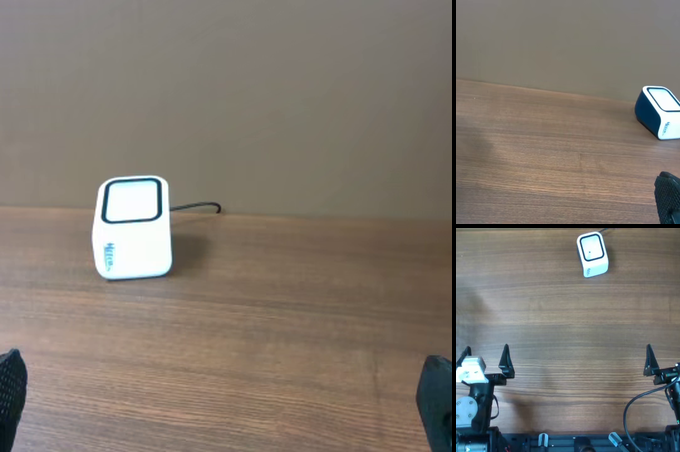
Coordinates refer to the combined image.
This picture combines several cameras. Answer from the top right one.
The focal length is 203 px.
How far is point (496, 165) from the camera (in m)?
0.326
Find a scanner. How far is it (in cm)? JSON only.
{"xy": [662, 112], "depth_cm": 45.5}
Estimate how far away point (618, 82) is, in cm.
62.0
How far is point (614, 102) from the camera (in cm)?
61.9
